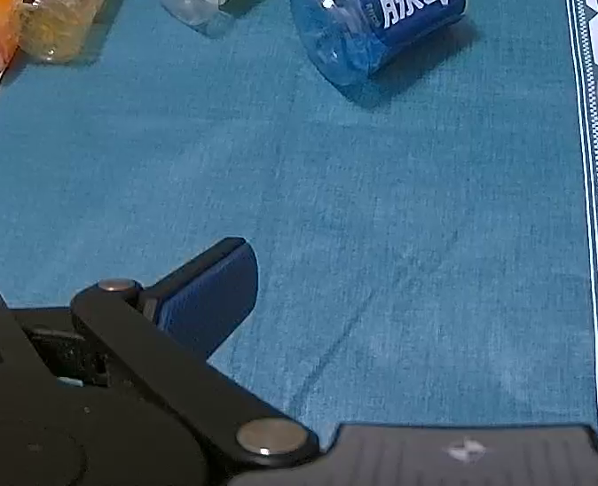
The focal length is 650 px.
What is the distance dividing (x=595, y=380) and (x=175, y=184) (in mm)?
244

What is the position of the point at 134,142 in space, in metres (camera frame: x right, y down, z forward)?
(-0.101, -0.056, 0.392)

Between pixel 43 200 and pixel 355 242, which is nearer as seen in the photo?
pixel 355 242

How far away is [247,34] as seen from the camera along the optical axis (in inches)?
16.17

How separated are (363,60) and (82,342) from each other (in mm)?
279

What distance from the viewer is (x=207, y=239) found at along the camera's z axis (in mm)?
355

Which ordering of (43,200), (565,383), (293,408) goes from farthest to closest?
1. (43,200)
2. (293,408)
3. (565,383)

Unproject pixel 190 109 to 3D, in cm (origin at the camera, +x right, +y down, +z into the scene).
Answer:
(-6.7, -7.8, 39.4)

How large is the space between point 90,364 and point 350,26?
0.271 metres

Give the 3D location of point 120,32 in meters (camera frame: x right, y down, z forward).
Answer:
(-0.129, -0.138, 0.435)

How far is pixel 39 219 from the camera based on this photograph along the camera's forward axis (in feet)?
1.252

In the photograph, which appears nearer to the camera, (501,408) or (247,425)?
(247,425)

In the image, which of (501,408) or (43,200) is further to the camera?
(43,200)

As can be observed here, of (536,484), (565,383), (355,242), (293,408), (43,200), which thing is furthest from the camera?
(43,200)

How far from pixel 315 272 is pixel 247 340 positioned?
4.9cm

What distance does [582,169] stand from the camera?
0.325 meters

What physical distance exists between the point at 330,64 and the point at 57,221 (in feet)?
0.617

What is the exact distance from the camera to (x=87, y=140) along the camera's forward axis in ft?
1.312

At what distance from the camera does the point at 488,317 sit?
0.306 m

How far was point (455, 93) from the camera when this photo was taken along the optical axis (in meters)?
0.361

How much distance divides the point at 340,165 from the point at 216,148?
0.242ft

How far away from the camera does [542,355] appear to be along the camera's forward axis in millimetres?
292

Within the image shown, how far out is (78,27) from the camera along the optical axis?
40.7 cm
